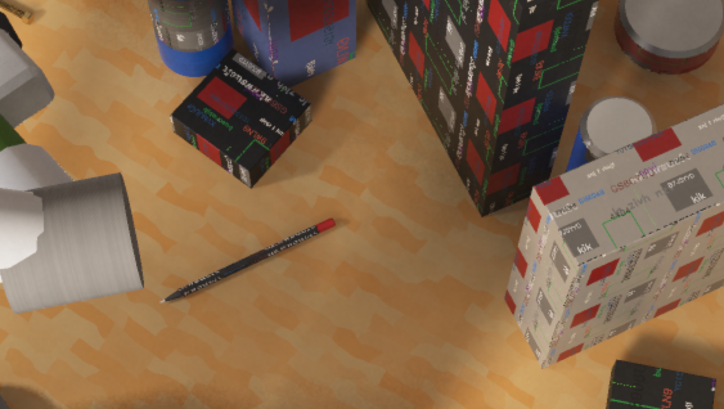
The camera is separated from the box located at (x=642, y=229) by 97 centimetres.
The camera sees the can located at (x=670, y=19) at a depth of 122 centimetres.
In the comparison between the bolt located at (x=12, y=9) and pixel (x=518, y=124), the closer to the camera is pixel (x=518, y=124).
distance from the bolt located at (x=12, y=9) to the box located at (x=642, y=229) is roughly 57 centimetres
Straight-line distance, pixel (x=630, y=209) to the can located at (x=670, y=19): 30 centimetres.
